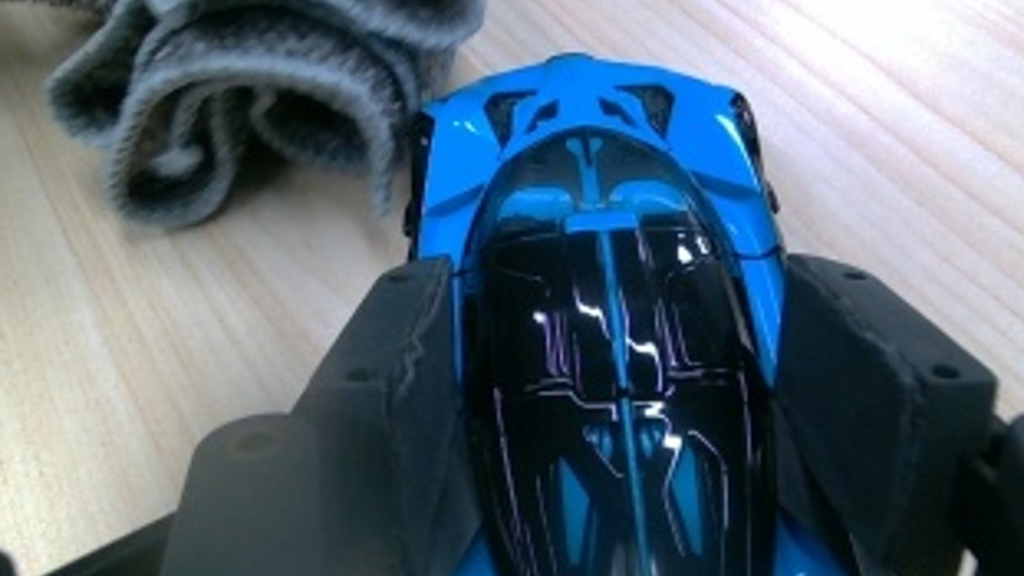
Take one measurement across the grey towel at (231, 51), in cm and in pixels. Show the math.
Actual size ≈ 6.9 cm
Endpoints: (80, 51), (452, 51)
Size in pixels = 452 - 80 = 372 px
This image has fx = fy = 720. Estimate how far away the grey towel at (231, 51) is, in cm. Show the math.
Depth = focal length × actual size / size in pixels = 720 × 6.9 / 372 = 13.4 cm
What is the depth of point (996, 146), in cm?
16.2
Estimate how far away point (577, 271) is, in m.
0.091
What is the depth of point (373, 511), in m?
0.068
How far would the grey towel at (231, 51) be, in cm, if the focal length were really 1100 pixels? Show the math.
Depth = focal length × actual size / size in pixels = 1100 × 6.9 / 372 = 20.4 cm
